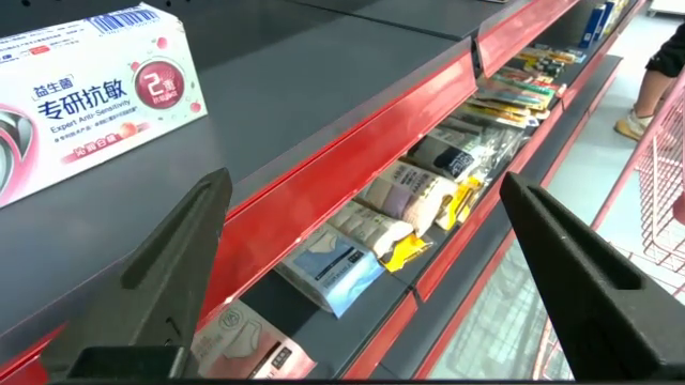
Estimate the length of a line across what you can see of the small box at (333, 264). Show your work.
Actual size ≈ 12.6 cm
Endpoints: (304, 294), (355, 242)
Apparent size = √((355 − 304)² + (294 − 242)²) = 73 px
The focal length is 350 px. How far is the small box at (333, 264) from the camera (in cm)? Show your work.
Depth = focal length × actual size ÷ apparent size = 350 × 12.6 ÷ 73 = 60.4 cm
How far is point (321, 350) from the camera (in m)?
0.54
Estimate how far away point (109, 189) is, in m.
0.19
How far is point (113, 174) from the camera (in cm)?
19.9
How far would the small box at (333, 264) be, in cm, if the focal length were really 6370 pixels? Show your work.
Depth = focal length × actual size ÷ apparent size = 6370 × 12.6 ÷ 73 = 1099.5 cm
